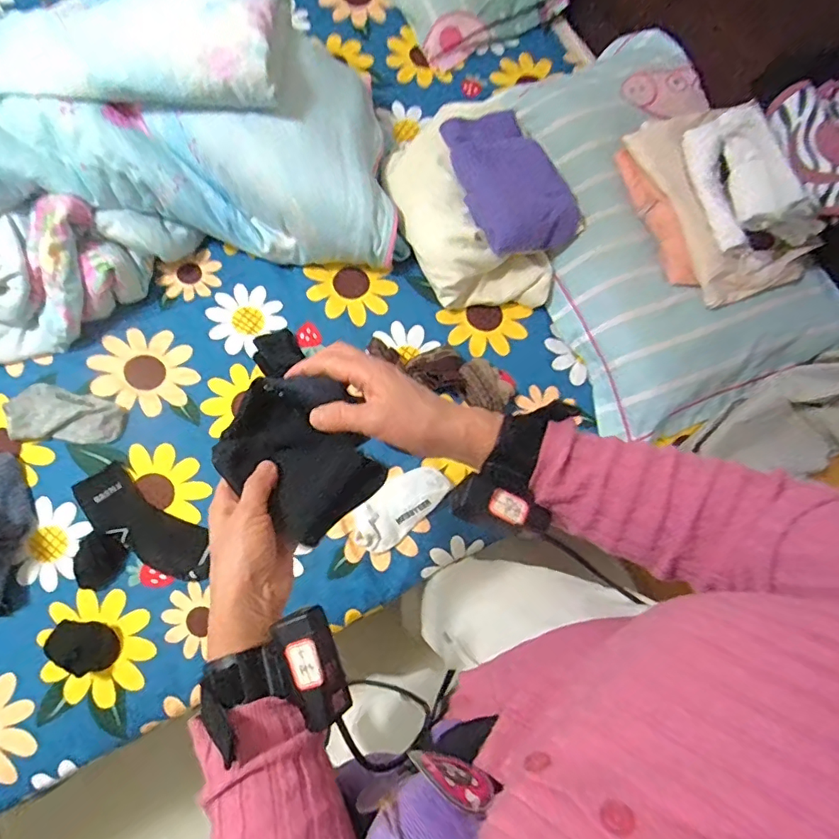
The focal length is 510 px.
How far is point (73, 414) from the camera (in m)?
0.764
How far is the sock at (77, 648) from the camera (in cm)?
69.3
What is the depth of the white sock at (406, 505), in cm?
74.7
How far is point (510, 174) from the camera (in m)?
0.809
